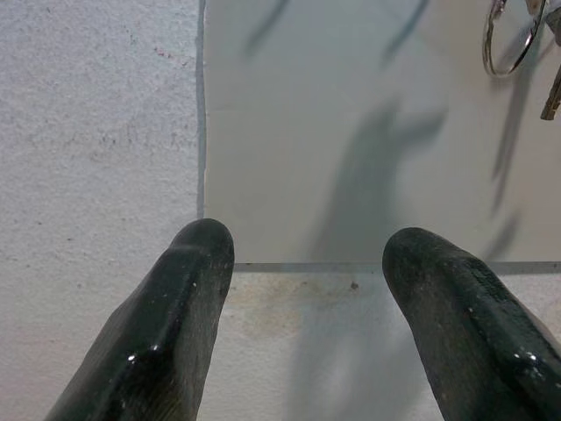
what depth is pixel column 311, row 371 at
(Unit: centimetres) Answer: That's 25.9 centimetres.
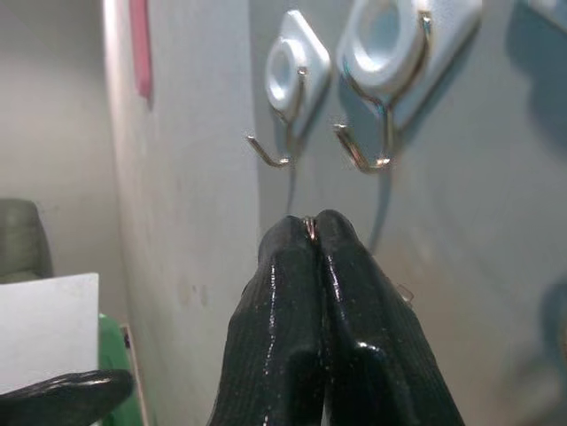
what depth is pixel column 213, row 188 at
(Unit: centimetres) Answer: That's 29.9 centimetres.
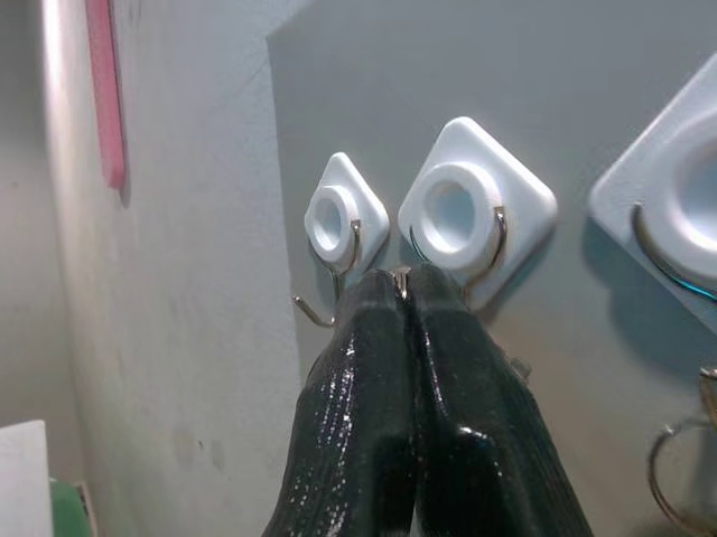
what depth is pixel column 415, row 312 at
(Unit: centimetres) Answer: That's 7.8 centimetres.
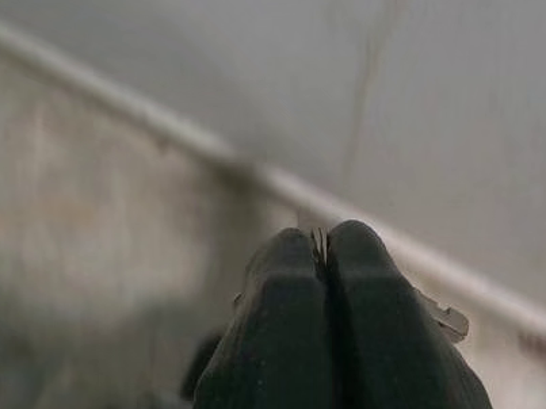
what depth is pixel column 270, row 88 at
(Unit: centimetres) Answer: That's 43.3 centimetres.
